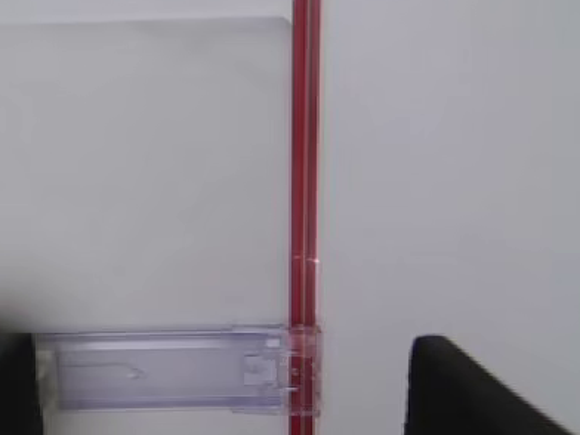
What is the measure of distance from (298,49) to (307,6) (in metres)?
0.016

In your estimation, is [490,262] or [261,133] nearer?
[261,133]

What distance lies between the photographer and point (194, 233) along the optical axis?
0.286 m

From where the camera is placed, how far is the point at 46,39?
262 millimetres

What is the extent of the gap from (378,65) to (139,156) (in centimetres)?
9.7

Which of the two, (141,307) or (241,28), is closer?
(241,28)

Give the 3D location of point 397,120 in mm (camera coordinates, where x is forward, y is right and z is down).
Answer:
(280, 41, -37)

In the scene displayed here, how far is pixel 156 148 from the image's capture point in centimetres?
27.6

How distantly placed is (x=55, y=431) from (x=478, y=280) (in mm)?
186

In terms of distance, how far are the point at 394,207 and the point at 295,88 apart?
62mm

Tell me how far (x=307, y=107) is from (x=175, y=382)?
0.414 ft

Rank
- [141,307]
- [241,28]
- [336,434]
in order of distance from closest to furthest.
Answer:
1. [241,28]
2. [141,307]
3. [336,434]

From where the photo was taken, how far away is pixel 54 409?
29.9 centimetres

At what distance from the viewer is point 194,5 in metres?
0.263

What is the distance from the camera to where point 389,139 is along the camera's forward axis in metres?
0.282

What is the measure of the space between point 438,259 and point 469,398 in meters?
0.202

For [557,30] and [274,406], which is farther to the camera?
[274,406]

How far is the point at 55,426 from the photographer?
0.302m

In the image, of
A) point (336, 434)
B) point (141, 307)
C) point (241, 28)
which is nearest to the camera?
point (241, 28)

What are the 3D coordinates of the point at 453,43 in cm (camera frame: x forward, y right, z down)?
(27.4, 6.0, -6.5)

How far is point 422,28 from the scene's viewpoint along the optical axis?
272mm

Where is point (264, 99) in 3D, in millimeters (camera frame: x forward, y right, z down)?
(274, -10, -45)

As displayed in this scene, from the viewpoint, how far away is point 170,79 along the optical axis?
0.269 meters
